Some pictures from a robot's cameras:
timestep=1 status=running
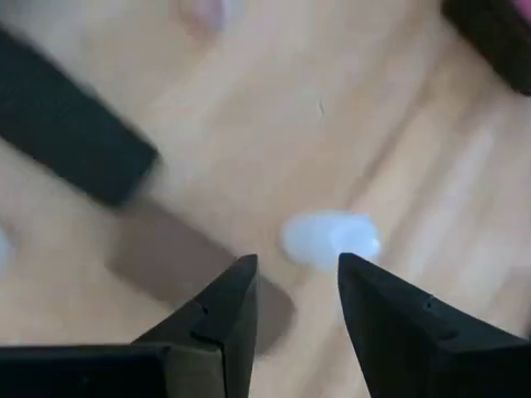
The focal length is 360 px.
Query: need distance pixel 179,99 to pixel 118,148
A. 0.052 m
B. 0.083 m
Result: A. 0.052 m
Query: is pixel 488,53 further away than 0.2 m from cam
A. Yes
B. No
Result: A. Yes
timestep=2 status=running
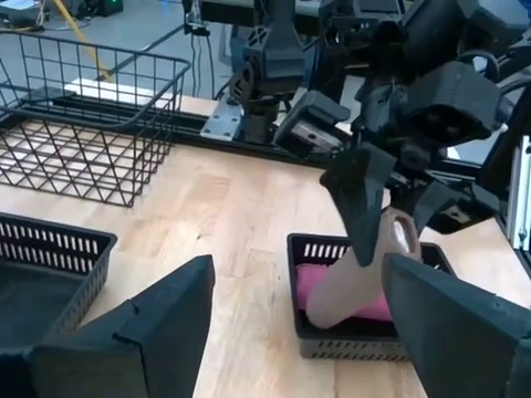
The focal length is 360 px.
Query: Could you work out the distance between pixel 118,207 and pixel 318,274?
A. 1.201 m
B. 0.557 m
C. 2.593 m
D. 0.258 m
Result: D. 0.258 m
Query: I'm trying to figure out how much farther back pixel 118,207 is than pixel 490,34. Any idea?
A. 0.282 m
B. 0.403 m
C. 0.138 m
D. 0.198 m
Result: D. 0.198 m
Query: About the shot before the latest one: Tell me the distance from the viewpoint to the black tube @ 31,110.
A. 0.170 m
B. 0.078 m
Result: A. 0.170 m
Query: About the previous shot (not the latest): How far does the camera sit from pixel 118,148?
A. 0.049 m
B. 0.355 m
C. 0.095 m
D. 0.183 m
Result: D. 0.183 m
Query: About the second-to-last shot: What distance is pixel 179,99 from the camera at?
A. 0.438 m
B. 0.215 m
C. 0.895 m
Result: B. 0.215 m
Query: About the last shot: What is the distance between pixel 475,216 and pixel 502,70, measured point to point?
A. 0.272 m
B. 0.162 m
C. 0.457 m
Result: A. 0.272 m
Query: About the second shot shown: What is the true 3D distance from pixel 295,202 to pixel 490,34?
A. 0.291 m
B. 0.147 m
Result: A. 0.291 m
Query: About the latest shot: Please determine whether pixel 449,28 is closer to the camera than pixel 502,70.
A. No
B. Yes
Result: B. Yes
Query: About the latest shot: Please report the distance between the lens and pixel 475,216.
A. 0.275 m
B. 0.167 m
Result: A. 0.275 m
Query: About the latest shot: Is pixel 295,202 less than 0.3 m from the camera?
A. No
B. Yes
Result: A. No
